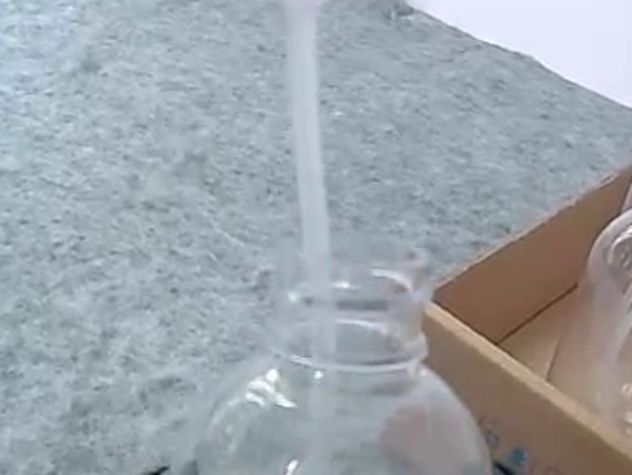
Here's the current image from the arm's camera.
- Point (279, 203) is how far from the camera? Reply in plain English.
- 370 millimeters from the camera.
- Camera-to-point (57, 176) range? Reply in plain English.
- I'd estimate 373 millimeters.
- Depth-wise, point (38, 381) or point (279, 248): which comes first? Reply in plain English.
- Point (38, 381), by the look of it.
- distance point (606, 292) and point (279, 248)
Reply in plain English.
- It comes to 163 millimeters.
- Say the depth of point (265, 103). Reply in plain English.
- Maybe 441 millimeters.
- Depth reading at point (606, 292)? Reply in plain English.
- Looks like 208 millimeters.
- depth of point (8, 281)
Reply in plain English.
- Close to 318 millimeters.
